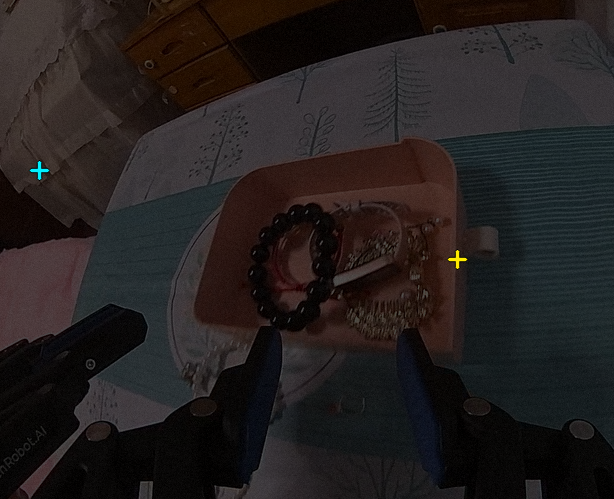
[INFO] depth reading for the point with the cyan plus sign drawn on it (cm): 145.4
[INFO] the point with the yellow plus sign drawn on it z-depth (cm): 17.4
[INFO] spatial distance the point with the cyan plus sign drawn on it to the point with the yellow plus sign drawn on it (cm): 198.9
